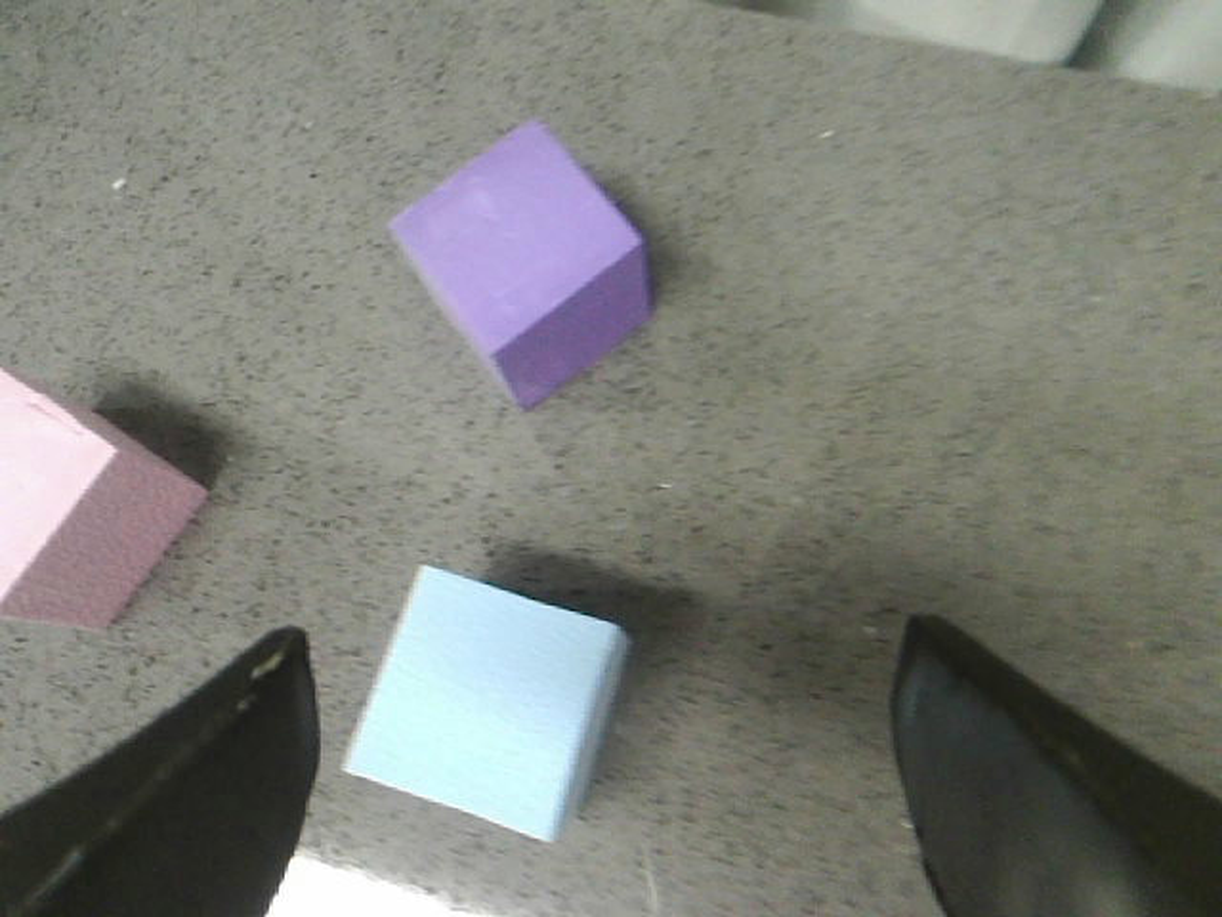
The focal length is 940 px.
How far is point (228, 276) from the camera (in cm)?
37.0
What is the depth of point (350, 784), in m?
0.31
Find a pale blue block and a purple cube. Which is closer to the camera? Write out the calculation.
Pale blue block: at (493, 692), depth ≈ 25.7 cm
Purple cube: at (531, 262), depth ≈ 29.5 cm
Comparison: 25.7 < 29.5
Closer to the camera: pale blue block
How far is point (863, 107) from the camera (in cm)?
37.0
